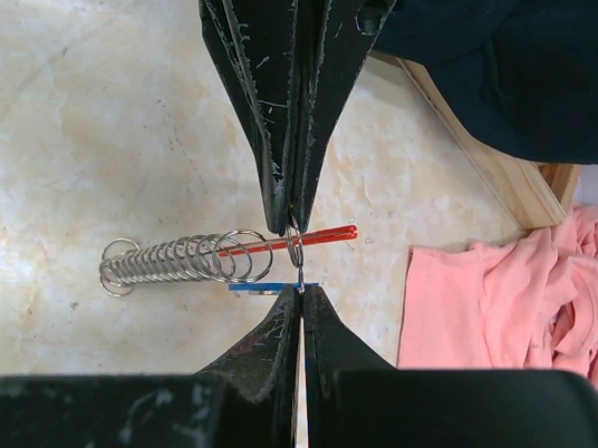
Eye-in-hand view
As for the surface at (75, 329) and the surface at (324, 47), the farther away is the surface at (75, 329).
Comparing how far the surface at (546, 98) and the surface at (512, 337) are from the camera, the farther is the surface at (512, 337).
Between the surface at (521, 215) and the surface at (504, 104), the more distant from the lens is the surface at (521, 215).
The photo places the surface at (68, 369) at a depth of 10 inches.
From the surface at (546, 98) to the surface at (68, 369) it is 16 inches.
